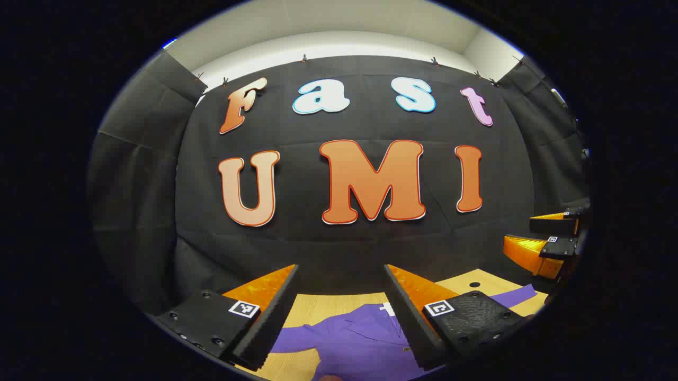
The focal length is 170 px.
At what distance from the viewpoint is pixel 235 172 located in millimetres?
621

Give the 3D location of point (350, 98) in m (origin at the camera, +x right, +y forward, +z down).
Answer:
(0.052, 0.612, -0.462)

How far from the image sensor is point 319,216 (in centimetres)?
61.0

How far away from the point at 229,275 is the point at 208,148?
2.448ft

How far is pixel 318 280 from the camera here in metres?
0.645

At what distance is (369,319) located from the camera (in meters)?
0.447

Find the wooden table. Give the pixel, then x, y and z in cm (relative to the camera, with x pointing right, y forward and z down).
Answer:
(318, 304), at (-8.5, 58.7, 54.5)

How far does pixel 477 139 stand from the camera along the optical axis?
0.585 meters

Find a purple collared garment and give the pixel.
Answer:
(353,341)

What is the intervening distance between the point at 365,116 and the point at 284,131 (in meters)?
0.331

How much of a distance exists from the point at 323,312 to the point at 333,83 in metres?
1.116

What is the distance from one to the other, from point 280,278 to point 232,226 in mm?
669

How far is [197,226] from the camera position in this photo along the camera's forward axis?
0.603 m

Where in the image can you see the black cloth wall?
(345, 248)

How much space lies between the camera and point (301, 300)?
24.23 inches

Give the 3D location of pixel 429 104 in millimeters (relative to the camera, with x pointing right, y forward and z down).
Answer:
(421, 592, -467)

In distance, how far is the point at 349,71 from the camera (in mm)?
619
